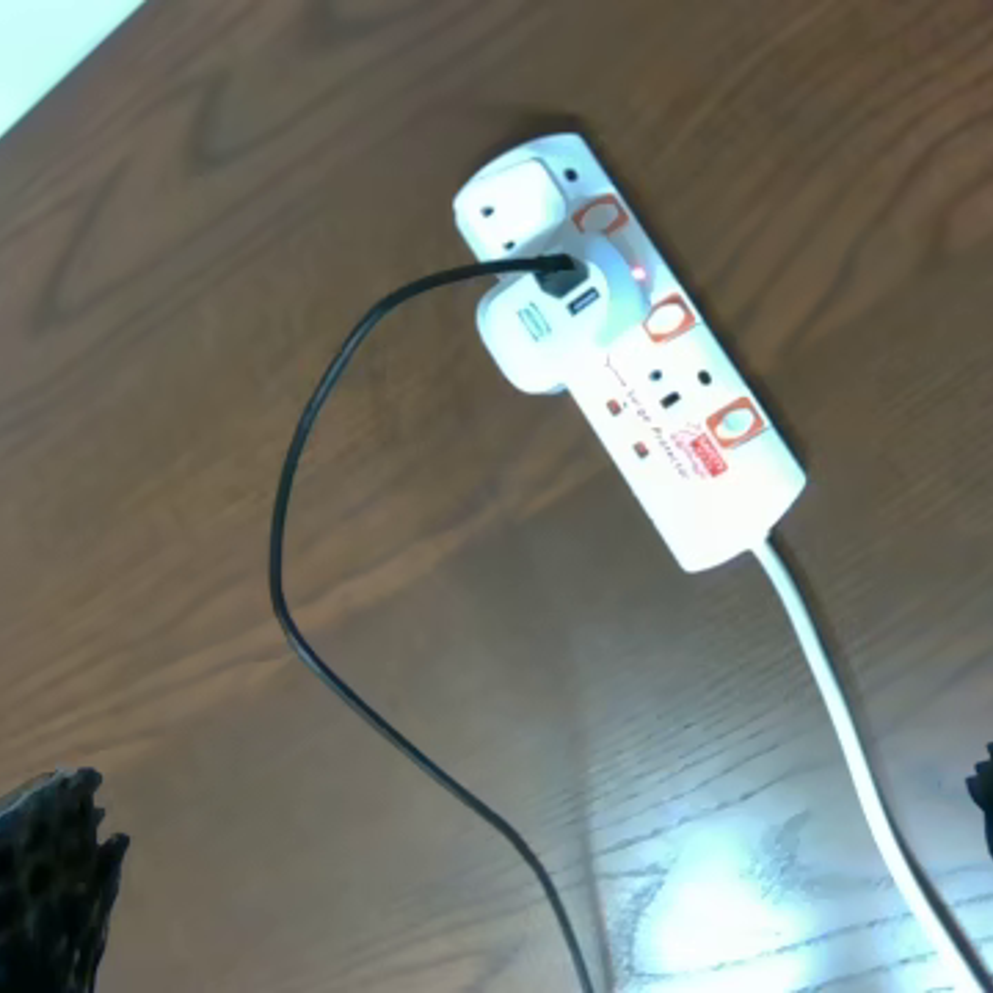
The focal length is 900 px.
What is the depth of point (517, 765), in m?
0.441
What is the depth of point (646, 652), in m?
0.420
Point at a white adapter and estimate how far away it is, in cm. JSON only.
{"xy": [594, 332], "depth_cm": 36.5}
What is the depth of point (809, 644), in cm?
39.3
